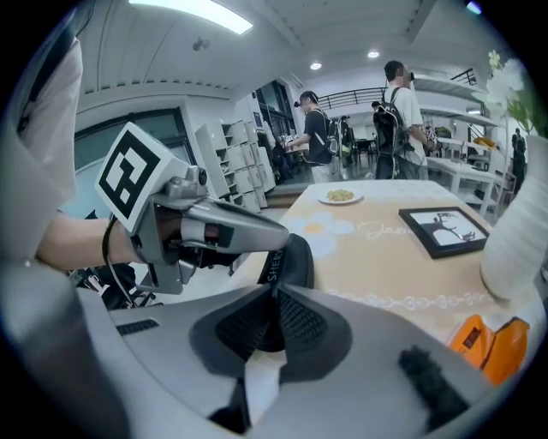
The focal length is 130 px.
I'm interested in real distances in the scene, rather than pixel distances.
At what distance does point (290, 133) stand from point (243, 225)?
17.569 feet

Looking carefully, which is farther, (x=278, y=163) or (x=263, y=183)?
(x=278, y=163)

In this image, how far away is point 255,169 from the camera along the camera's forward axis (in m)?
2.378

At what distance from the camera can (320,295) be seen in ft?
0.272

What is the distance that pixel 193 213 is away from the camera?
91 millimetres

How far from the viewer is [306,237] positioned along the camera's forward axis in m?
0.274

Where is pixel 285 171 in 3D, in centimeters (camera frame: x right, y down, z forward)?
(26.4, -142.5, 351.8)

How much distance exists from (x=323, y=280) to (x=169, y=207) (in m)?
0.201

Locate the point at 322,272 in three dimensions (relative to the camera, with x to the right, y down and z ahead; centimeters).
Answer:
(7.2, 7.9, 18.8)

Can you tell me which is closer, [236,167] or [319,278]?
[319,278]

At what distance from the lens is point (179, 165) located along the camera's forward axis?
0.095 metres

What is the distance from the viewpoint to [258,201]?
2585 millimetres

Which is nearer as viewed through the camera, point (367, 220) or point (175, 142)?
point (367, 220)

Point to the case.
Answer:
[294,257]

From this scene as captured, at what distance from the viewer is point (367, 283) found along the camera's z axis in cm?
14.6

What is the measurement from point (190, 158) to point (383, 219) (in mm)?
2926

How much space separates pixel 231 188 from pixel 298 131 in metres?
3.924

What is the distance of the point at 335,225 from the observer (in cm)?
28.5
